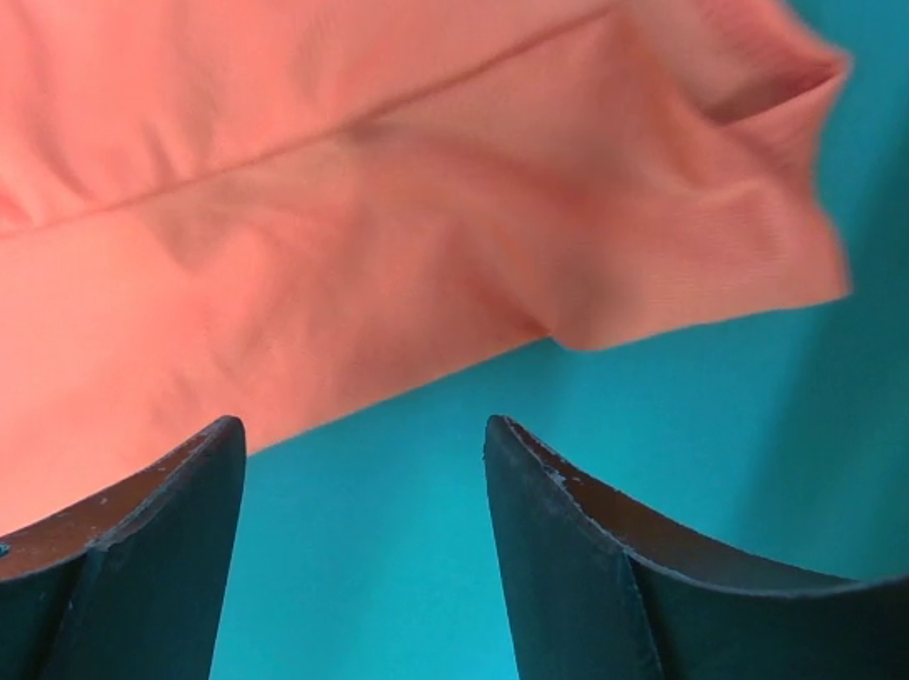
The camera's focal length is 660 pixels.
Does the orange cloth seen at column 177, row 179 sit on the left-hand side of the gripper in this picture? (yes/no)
Yes
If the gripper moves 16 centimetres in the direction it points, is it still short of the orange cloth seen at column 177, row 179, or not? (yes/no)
No
